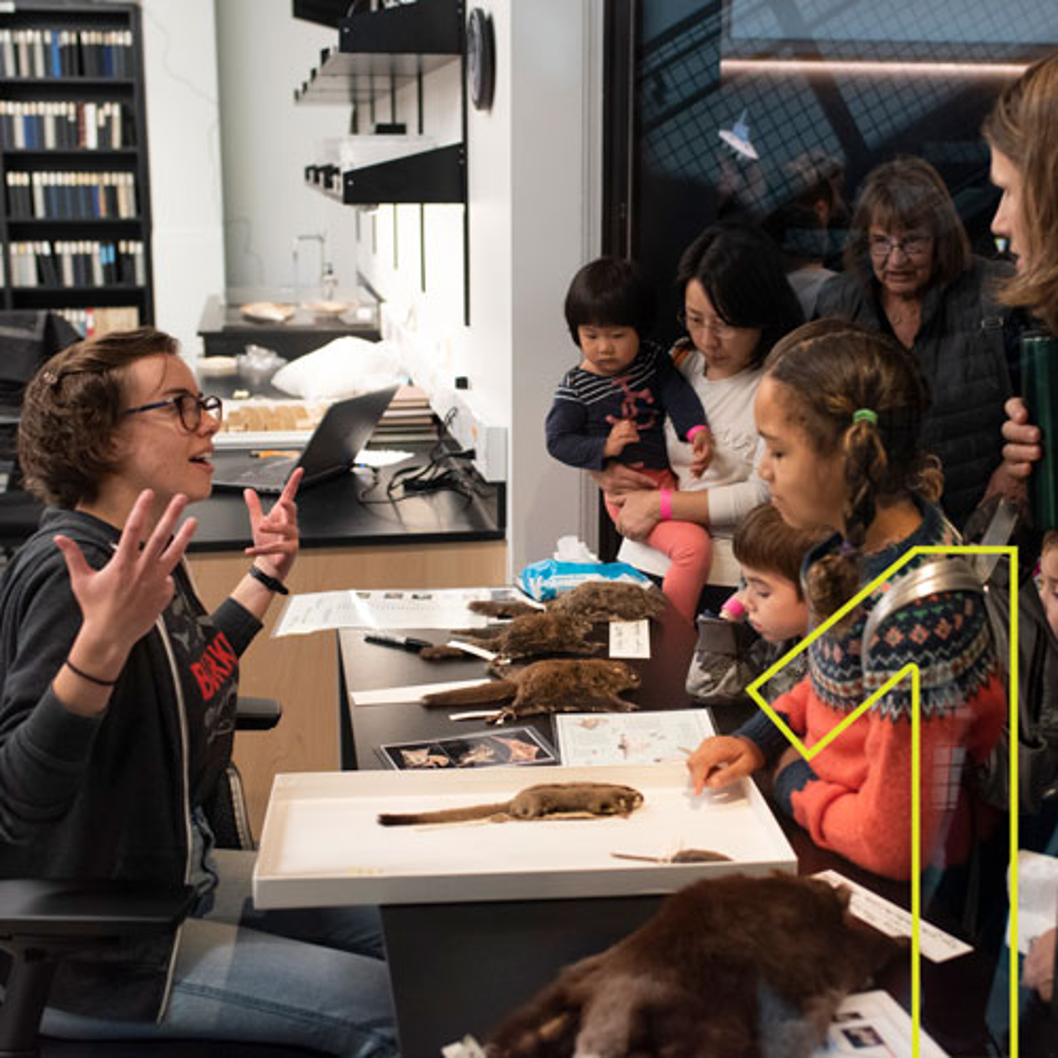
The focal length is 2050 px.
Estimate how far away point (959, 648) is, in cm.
148.7
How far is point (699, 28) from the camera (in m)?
3.31
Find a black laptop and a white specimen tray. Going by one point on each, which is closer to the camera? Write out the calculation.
Black laptop: pixel (316, 453), depth ≈ 369.6 cm
White specimen tray: pixel (500, 853), depth ≈ 200.5 cm
Depths: 200.5 < 369.6
Answer: white specimen tray
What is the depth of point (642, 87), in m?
3.47
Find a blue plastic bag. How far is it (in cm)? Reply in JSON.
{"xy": [572, 576], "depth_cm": 295.2}
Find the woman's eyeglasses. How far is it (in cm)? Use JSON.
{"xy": [185, 409], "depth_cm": 242.4}
